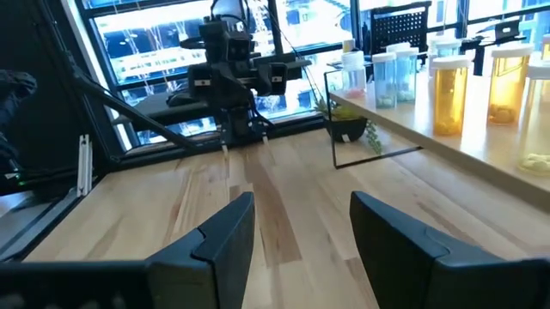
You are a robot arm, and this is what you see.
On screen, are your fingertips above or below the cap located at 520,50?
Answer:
below
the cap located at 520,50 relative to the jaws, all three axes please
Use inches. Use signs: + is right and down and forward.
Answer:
[6.7, -2.2, 5.0]
